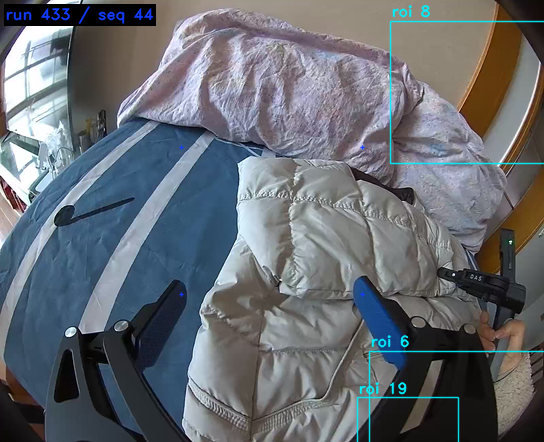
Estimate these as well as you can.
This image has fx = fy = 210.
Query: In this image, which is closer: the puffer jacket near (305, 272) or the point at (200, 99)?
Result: puffer jacket near (305, 272)
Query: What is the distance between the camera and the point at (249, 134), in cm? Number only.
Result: 37.1
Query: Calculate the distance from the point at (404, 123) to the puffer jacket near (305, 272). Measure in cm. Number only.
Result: 47.0
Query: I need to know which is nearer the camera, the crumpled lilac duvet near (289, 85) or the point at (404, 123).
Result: crumpled lilac duvet near (289, 85)
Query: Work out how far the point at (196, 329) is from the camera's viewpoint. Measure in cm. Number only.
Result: 16.3
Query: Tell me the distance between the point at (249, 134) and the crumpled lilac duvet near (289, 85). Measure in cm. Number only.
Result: 12.4
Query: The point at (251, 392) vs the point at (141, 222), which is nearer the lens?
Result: point at (251, 392)
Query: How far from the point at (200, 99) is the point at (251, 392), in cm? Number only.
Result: 42.8
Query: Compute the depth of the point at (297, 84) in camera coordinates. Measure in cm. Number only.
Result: 33.4
